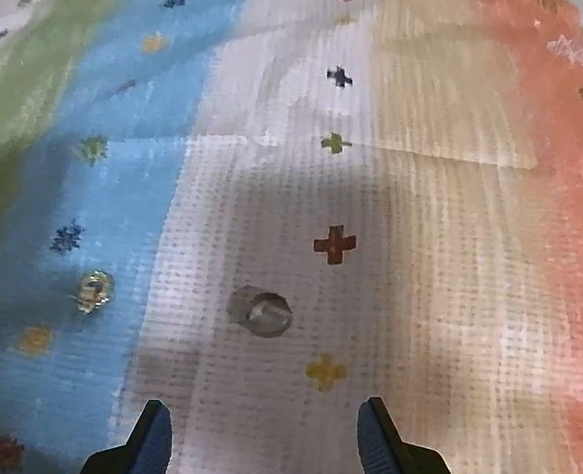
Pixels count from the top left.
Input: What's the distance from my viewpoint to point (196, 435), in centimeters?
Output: Somewhere near 17.0 centimeters.
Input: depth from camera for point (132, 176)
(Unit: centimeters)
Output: Point (132, 176) sits about 24.3 centimeters away.
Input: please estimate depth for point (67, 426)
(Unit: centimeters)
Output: The depth is 17.4 centimeters.
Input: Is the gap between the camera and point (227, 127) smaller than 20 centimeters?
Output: no
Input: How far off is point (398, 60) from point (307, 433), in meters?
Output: Estimated: 0.233 meters.
